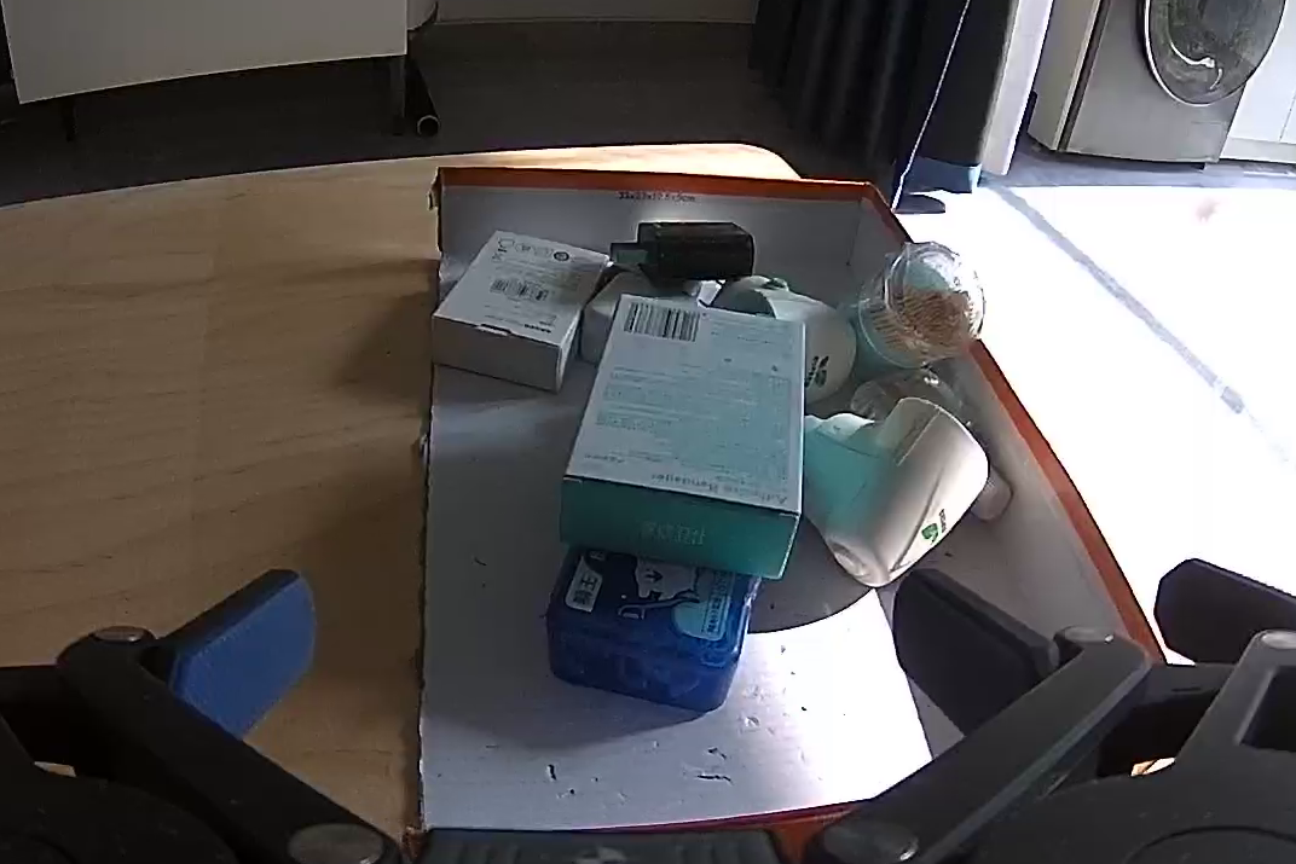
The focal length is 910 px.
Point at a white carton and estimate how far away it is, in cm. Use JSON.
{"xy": [514, 308], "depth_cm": 37.0}
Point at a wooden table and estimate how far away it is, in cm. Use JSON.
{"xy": [105, 395], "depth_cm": 34.0}
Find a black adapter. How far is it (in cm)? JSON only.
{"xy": [688, 247], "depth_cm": 38.8}
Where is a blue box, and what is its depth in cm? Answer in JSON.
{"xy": [644, 631], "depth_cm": 24.9}
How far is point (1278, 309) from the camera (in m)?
1.353
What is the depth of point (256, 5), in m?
1.095
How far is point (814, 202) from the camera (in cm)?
46.5
